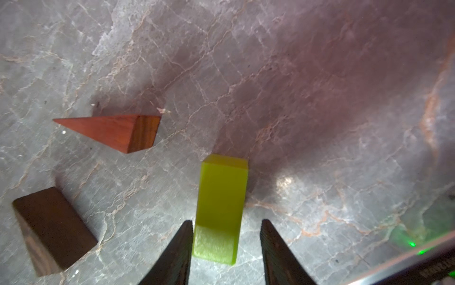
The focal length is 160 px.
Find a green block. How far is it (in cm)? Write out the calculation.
Position in the image: (223, 170)
Endpoints: (197, 206), (242, 212)
Apparent size = √((242 - 197)² + (212 - 206)²) = 45 px
True size ≈ 2.9 cm
Distance from the camera = focal length · true size / apparent size = 160 · 2.9 / 45 = 10.3 cm
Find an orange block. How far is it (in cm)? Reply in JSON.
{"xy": [127, 133], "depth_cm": 10.4}
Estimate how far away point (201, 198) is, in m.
0.10
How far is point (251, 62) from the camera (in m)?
0.12
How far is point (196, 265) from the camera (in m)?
0.14
